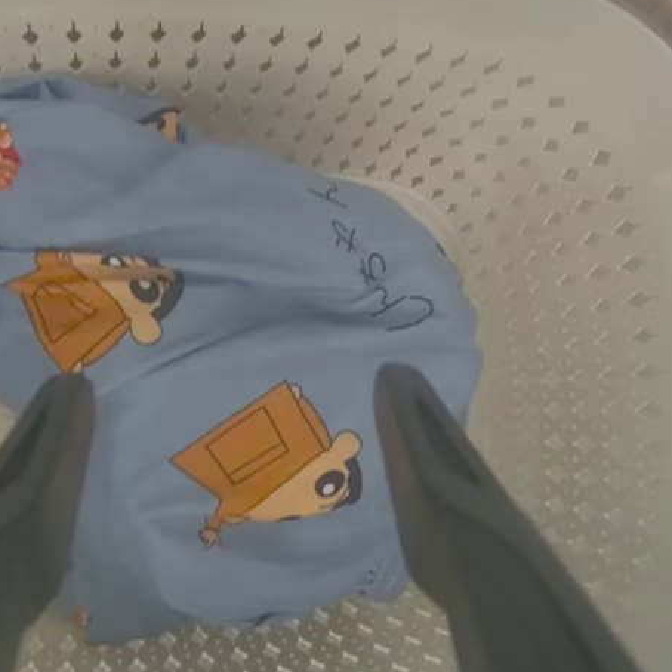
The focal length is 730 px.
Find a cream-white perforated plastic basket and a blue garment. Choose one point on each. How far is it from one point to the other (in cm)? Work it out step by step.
Cream-white perforated plastic basket: at (443, 54), depth ≈ 22.4 cm
Blue garment: at (206, 276), depth ≈ 18.9 cm
Offset in the image plane ≈ 9.8 cm
Depth offset = 22.4 - 18.9 = 3.5 cm
Total distance = √(offset in the image plane² + depth offset²) = √(9.8² + 3.5²) = 10.4 cm
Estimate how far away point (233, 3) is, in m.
0.20
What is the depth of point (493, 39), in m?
0.21
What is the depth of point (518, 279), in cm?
27.5
